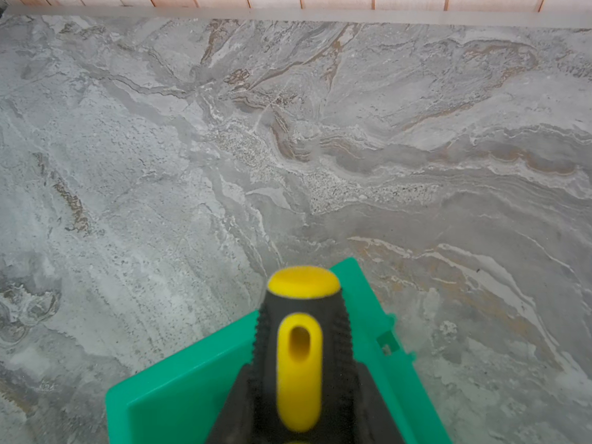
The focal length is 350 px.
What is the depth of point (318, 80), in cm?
29.3
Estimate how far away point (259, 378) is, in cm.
7.5
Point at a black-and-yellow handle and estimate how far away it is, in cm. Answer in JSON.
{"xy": [302, 351], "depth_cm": 7.2}
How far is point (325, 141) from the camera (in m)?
0.266
